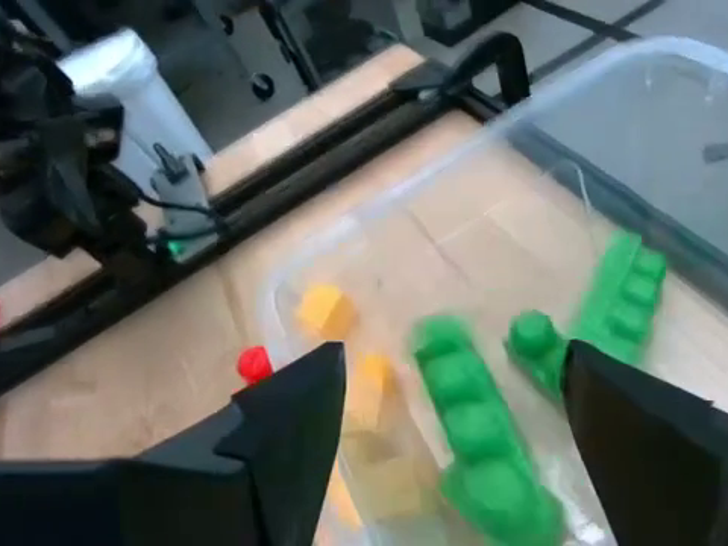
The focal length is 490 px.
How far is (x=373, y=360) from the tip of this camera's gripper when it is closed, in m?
0.239

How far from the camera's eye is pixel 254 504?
59mm

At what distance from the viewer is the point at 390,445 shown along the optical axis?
32.0cm

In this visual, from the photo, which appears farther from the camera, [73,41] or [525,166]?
[73,41]

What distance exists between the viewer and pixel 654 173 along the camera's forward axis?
1.002 ft

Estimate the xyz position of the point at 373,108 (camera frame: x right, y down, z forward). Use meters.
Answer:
(0.012, -0.182, 0.547)

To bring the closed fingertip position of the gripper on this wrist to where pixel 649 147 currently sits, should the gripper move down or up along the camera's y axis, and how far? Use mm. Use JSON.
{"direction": "up", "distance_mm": 98}

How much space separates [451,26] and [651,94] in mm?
2199

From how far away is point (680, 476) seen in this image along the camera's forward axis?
0.208 ft

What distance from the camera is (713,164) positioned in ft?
0.853

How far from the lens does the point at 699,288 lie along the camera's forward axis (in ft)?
0.972

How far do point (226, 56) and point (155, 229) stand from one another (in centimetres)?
280.1

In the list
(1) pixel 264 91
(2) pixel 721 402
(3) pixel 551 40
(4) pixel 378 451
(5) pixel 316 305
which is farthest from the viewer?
(1) pixel 264 91

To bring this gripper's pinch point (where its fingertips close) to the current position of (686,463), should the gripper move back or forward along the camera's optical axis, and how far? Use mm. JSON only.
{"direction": "back", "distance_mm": 45}

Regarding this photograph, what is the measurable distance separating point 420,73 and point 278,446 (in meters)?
0.541

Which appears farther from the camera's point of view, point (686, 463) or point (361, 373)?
point (361, 373)

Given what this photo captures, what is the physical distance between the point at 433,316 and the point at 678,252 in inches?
6.90

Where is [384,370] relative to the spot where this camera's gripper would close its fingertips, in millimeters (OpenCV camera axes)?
(-7, 48, 229)

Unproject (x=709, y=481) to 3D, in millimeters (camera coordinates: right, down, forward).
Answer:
(44, 27, 58)

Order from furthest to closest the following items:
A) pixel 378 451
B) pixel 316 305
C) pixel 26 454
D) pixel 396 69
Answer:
pixel 396 69
pixel 26 454
pixel 316 305
pixel 378 451

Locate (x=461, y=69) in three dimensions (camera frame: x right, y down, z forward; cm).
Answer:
(10.0, -20.8, 49.3)

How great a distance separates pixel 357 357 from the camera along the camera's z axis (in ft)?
1.229

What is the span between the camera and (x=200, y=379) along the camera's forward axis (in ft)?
1.392

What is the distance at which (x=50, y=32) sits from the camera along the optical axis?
2.173 m

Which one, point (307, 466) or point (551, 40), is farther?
point (551, 40)

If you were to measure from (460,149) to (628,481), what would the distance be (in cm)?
20.4

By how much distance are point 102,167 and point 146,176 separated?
0.642 feet
